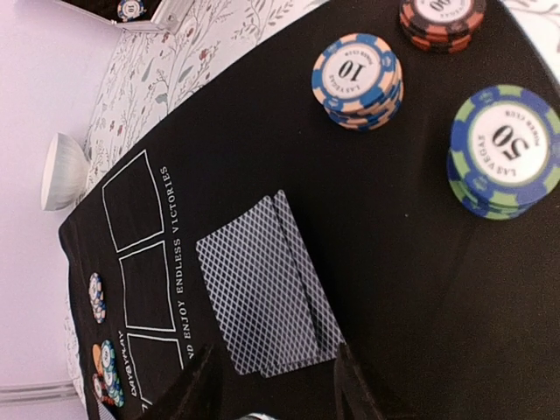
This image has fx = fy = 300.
distance gripper fingertips→the white bowl at pixel (66,165), in millimeters?
Answer:
403
